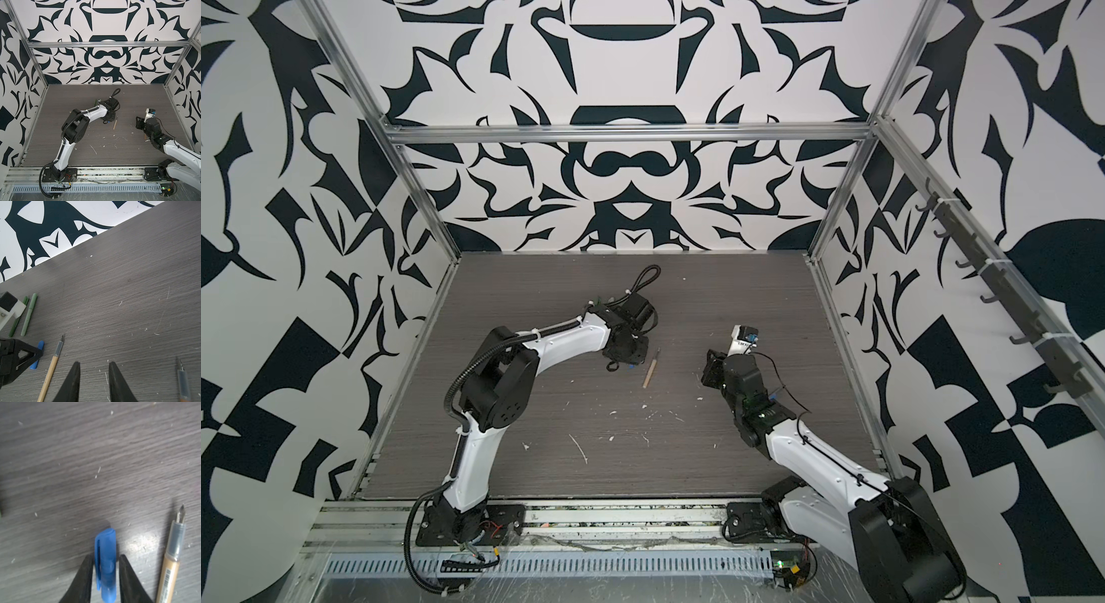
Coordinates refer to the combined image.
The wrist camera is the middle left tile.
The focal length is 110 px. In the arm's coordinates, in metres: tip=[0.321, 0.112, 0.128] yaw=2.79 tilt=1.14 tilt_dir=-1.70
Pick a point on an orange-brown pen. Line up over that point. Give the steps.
Orange-brown pen: at (182, 380)
Where the gripper would land: (126, 377)
Gap right in the picture ≈ 0.075 m
Gap up in the picture ≈ -0.007 m
Picture right, in the arm's axes = (cos(yaw), sin(yaw)) = (cos(2.79), sin(2.79)) = (-0.939, 0.344)
Picture up, in the arm's axes = (-sin(yaw), cos(yaw)) = (-0.344, -0.939)
Move = gap right × picture right + gap up × picture up = 0.075 × (-0.939, 0.344) + (-0.007) × (-0.344, -0.939) = (-0.068, 0.032) m
Target = tip + move = (0.321, 0.112) + (-0.068, 0.032) = (0.253, 0.144) m
Distance to move = √((-0.068)² + 0.032²) = 0.075 m
Already lined up (within 0.02 m)? 0.075 ≥ 0.02, so no
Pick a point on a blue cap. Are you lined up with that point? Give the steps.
Blue cap: at (40, 344)
Where the gripper would land: (126, 377)
Gap right in the picture ≈ -0.195 m
Gap up in the picture ≈ 0.070 m
Picture right, in the arm's axes = (cos(yaw), sin(yaw)) = (cos(2.79), sin(2.79)) = (-0.939, 0.344)
Picture up, in the arm's axes = (-sin(yaw), cos(yaw)) = (-0.344, -0.939)
Move = gap right × picture right + gap up × picture up = -0.195 × (-0.939, 0.344) + 0.070 × (-0.344, -0.939) = (0.159, -0.133) m
Target = tip + move = (0.321, 0.112) + (0.159, -0.133) = (0.480, -0.021) m
Distance to move = √(0.159² + (-0.133)²) = 0.207 m
Lined up (within 0.02 m)? 0.207 ≥ 0.02, so no
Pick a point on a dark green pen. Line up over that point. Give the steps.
Dark green pen: at (13, 329)
Where the gripper would land: (126, 377)
Gap right in the picture ≈ -0.327 m
Gap up in the picture ≈ 0.130 m
Picture right, in the arm's axes = (cos(yaw), sin(yaw)) = (cos(2.79), sin(2.79)) = (-0.939, 0.344)
Picture up, in the arm's axes = (-sin(yaw), cos(yaw)) = (-0.344, -0.939)
Move = gap right × picture right + gap up × picture up = -0.327 × (-0.939, 0.344) + 0.130 × (-0.344, -0.939) = (0.262, -0.235) m
Target = tip + move = (0.321, 0.112) + (0.262, -0.235) = (0.583, -0.123) m
Distance to move = √(0.262² + (-0.235)²) = 0.352 m
Already lined up (within 0.02 m)? 0.352 ≥ 0.02, so no
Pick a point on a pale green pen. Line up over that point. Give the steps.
Pale green pen: at (29, 316)
Where the gripper would land: (126, 377)
Gap right in the picture ≈ -0.272 m
Gap up in the picture ≈ 0.162 m
Picture right, in the arm's axes = (cos(yaw), sin(yaw)) = (cos(2.79), sin(2.79)) = (-0.939, 0.344)
Picture up, in the arm's axes = (-sin(yaw), cos(yaw)) = (-0.344, -0.939)
Move = gap right × picture right + gap up × picture up = -0.272 × (-0.939, 0.344) + 0.162 × (-0.344, -0.939) = (0.200, -0.246) m
Target = tip + move = (0.321, 0.112) + (0.200, -0.246) = (0.521, -0.134) m
Distance to move = √(0.200² + (-0.246)²) = 0.317 m
Already lined up (within 0.02 m)? 0.317 ≥ 0.02, so no
